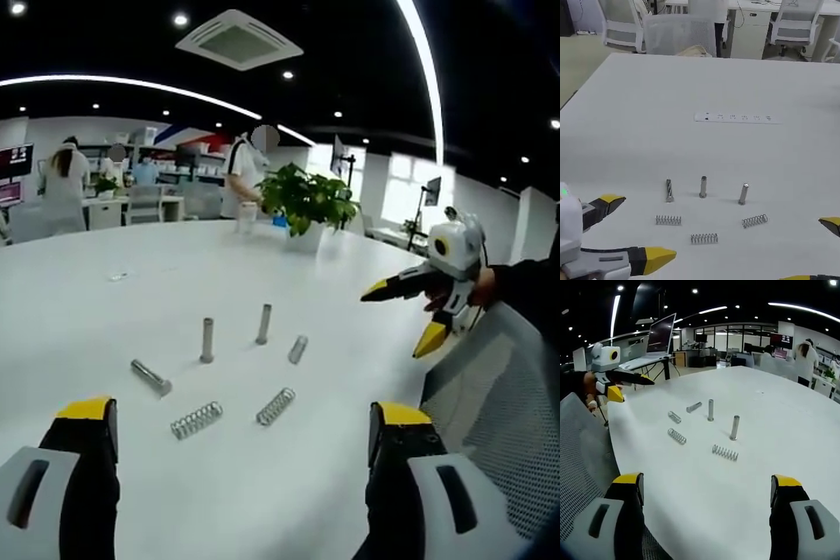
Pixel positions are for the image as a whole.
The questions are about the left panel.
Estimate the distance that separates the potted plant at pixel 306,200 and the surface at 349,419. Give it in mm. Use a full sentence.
The distance from the potted plant at pixel 306,200 to the surface at 349,419 is 750 mm.
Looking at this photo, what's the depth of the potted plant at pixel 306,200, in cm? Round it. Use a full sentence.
Seen from the camera, the potted plant at pixel 306,200 lies at a depth of 84 cm.
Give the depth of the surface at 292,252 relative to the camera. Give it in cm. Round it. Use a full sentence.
In camera coordinates, the surface at 292,252 has a depth of 91 cm.
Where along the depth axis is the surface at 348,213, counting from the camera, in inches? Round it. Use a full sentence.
The surface at 348,213 lies at roughly 36 in from the camera.
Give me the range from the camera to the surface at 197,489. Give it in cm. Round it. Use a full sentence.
Seen from the camera, the surface at 197,489 lies at a depth of 13 cm.
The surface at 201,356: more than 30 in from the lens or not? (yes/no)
No.
